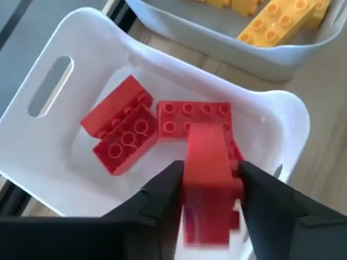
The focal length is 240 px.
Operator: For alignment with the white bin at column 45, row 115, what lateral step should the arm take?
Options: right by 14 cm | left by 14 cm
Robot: left by 14 cm
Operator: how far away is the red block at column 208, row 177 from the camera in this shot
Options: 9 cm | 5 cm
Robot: 9 cm
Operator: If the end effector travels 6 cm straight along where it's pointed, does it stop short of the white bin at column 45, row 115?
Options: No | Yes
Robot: Yes
